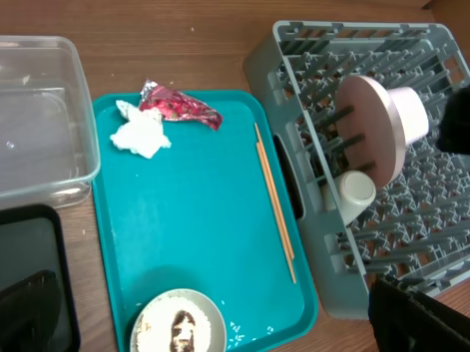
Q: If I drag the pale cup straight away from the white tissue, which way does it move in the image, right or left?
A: right
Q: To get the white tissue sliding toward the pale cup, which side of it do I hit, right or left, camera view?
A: left
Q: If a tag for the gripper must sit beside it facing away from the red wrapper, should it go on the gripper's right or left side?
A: right
